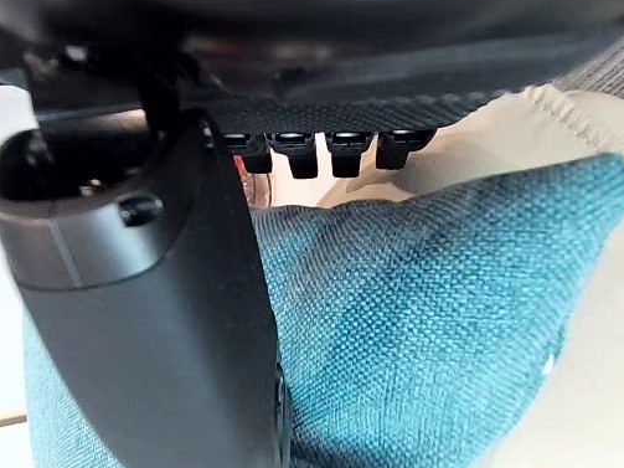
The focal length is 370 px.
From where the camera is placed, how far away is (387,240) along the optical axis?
10.1 cm

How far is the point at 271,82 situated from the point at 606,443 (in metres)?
0.147

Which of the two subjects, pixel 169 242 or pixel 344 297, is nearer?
pixel 169 242

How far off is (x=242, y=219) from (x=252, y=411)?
0.037m

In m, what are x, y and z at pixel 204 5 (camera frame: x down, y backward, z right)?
(-0.029, -0.046, -0.014)

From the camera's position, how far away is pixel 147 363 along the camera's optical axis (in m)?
0.059

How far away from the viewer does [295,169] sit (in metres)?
0.114

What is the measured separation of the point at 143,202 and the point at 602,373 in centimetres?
15.2

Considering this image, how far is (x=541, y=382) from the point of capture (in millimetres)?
99

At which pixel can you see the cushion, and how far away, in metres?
(421,333), 0.095 metres

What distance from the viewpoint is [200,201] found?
0.058 m

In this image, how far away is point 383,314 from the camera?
9.7cm

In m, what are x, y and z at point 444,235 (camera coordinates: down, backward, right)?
(0.000, -0.097, 0.034)

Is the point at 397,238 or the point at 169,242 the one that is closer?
the point at 169,242

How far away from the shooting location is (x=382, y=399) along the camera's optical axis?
0.097 meters

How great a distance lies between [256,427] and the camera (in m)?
0.074

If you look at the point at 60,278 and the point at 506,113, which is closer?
the point at 60,278
